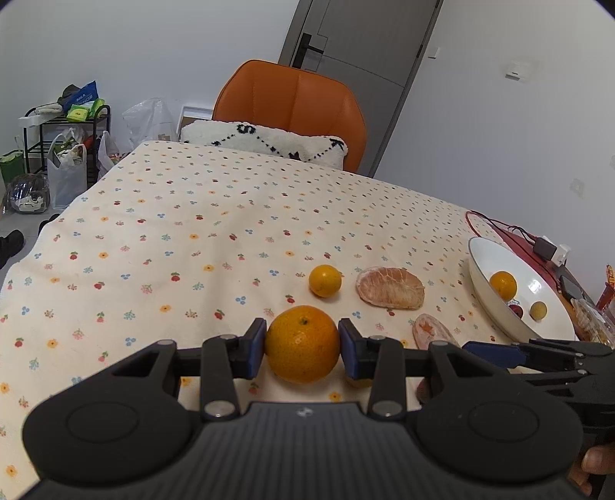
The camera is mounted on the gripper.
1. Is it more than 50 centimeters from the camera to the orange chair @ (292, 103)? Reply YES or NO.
YES
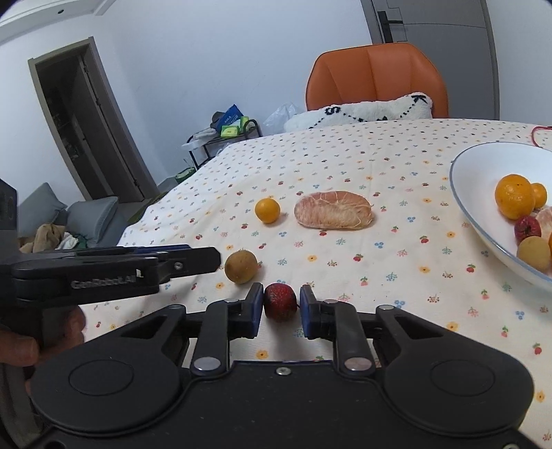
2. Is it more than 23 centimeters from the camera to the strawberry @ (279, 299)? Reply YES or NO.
NO
